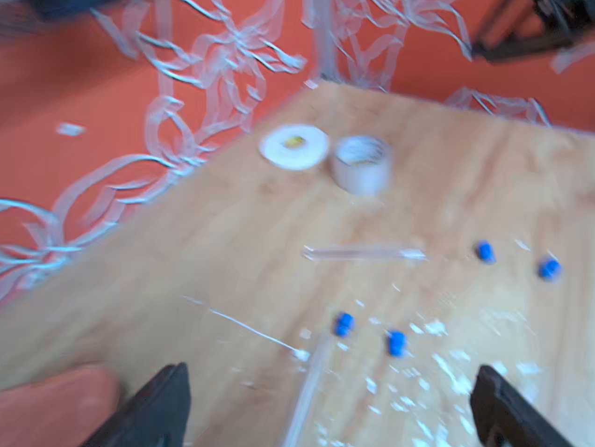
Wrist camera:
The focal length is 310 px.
Looking at this photo, what's the depth of the spot at (x=7, y=61)? Report lengths in cm. Answer: 40 centimeters
Say which is nearer to the lens: the spot at (x=126, y=413) or the spot at (x=50, y=287). Answer: The spot at (x=126, y=413)
How far is the spot at (x=34, y=76) from where the picture was taken? Report lengths in cm. Answer: 42 centimeters
Along the viewing direction, how far away is the spot at (x=238, y=121)? Report lengths in cm. Answer: 68 centimeters
Depth reading at the spot at (x=64, y=204)? Report lengths in cm. Answer: 50 centimeters
distance camera the spot at (x=89, y=30)
Report lengths in cm. Answer: 44 centimeters
Taking depth into account, what's the distance between the spot at (x=34, y=76) and the spot at (x=64, y=204)? Report lengths in cm. Answer: 16 centimeters
